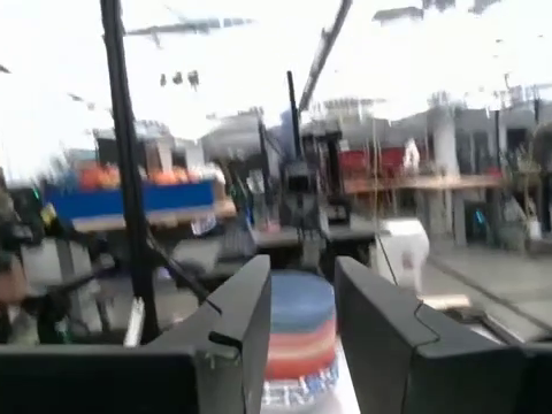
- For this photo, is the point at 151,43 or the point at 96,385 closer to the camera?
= point at 96,385
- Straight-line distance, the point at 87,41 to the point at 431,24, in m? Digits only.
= 4.07
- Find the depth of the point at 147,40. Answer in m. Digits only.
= 4.25
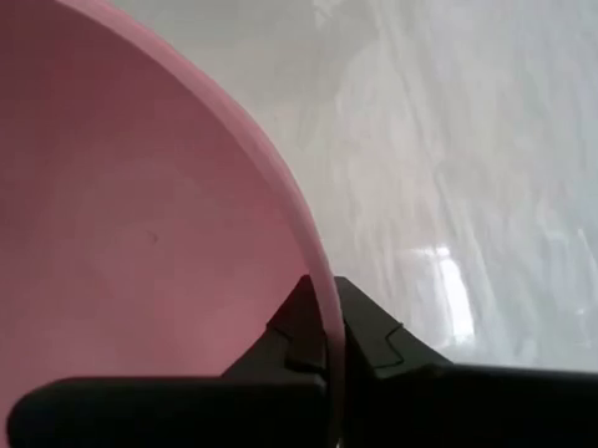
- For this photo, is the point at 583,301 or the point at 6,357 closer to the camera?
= point at 6,357
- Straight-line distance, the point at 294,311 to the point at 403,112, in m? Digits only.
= 0.17
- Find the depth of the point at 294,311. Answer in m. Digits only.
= 0.08
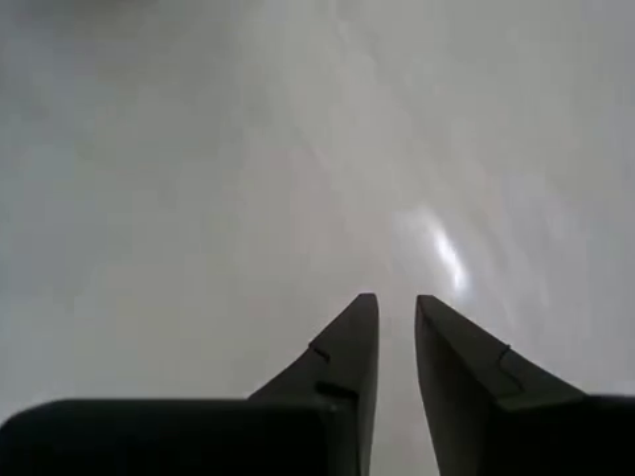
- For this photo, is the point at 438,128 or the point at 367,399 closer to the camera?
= point at 367,399
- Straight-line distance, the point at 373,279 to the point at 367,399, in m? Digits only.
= 0.20
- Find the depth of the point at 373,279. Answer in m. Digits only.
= 0.26
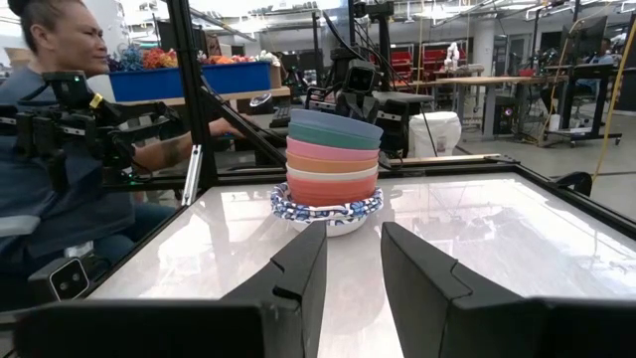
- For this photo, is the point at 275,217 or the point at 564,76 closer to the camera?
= point at 275,217
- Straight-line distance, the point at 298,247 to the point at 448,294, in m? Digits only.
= 0.04
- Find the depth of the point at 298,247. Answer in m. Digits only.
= 0.08
